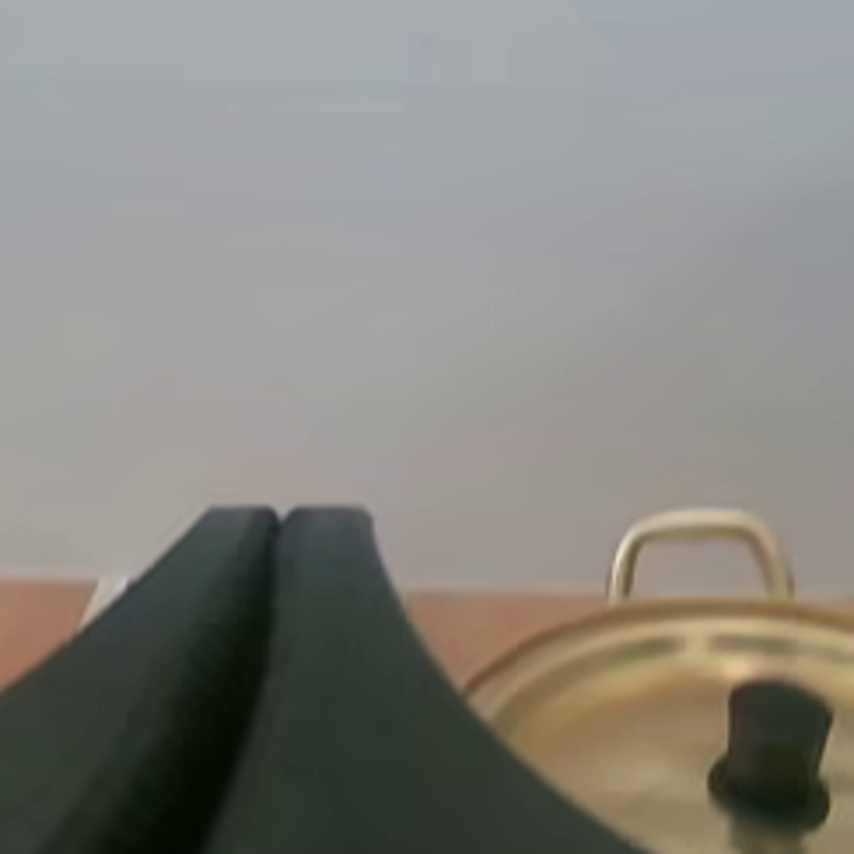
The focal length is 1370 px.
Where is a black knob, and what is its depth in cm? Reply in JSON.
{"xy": [768, 782], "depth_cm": 30.1}
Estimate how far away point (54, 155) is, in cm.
48.4
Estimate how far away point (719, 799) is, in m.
0.31
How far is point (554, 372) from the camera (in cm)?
50.2
